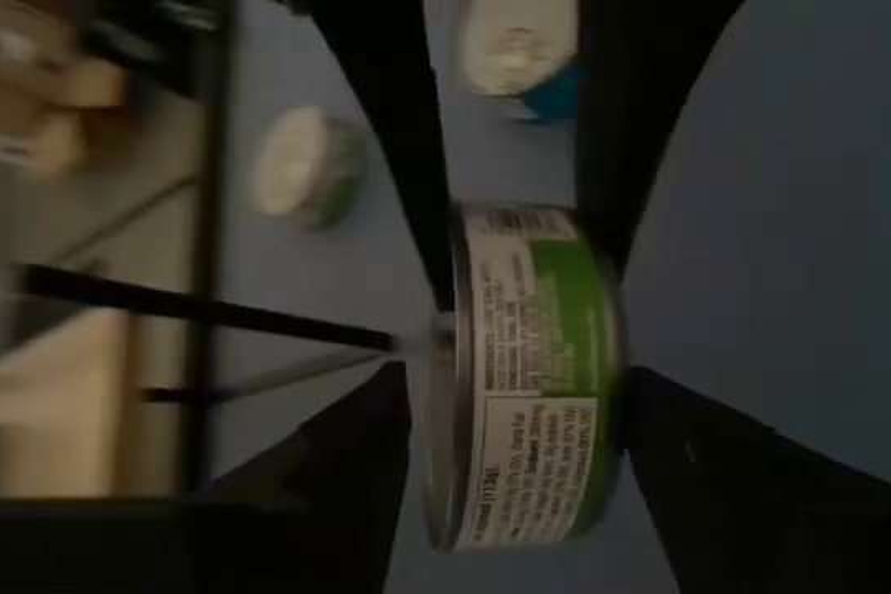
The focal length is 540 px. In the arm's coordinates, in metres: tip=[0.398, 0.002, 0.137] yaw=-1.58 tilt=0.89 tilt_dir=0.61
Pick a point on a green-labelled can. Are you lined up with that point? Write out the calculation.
Green-labelled can: pixel (525, 372)
Spot straight below the gripper: (524, 394)
Gap right in the picture ≈ 0.007 m
Gap up in the picture ≈ 0.002 m
Picture right, in the arm's axes = (cos(yaw), sin(yaw)) = (cos(-1.58), sin(-1.58)) = (-0.009, -1.000)
Picture up, in the arm's axes = (-sin(yaw), cos(yaw)) = (1.000, -0.009)
Move = gap right · picture right + gap up · picture up = 0.007 · (-0.009, -1.000) + 0.002 · (1.000, -0.009) = (0.002, -0.007) m
Goal = tip + move = (0.398, 0.002) + (0.002, -0.007) = (0.400, -0.005) m
Distance to move = √(0.002² + (-0.007)²) = 0.007 m
Lined up (within 0.02 m)? 0.007 < 0.02, so yes
